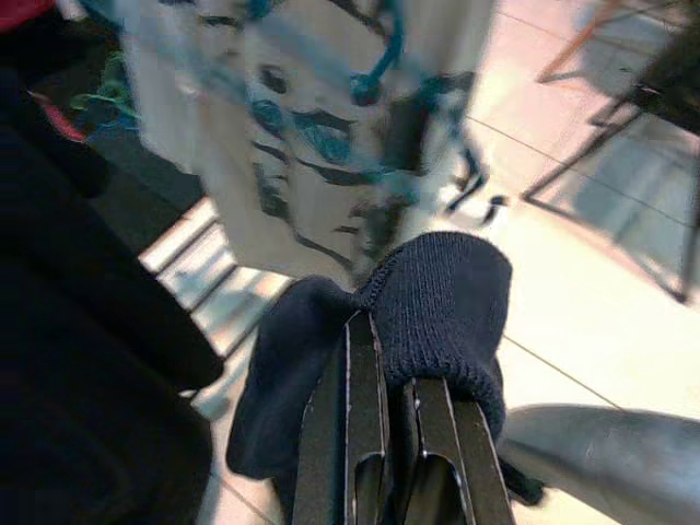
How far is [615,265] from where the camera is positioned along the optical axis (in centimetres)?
107.4

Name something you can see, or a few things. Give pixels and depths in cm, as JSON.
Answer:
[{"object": "navy cloth", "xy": [438, 296], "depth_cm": 9.4}]

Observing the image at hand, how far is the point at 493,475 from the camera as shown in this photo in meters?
0.065

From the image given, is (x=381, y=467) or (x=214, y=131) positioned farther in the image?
(x=214, y=131)

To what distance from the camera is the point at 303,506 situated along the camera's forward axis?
60 millimetres

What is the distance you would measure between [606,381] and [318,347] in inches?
39.63

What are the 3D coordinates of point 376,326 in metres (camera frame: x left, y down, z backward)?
(-0.006, 0.014, -0.093)

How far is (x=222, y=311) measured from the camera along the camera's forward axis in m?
0.922

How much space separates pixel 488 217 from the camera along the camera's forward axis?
1.121 metres

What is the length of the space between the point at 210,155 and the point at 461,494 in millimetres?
538

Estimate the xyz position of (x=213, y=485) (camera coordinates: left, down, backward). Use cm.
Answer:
(24.8, 41.5, -81.8)

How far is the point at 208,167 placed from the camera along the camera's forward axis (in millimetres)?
559

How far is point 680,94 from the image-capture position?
0.852 metres

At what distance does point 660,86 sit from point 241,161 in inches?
33.13

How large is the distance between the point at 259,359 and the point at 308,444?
0.205 ft

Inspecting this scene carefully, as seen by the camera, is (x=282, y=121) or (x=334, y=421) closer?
(x=334, y=421)

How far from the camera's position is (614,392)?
916mm

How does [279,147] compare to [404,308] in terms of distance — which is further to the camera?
[279,147]
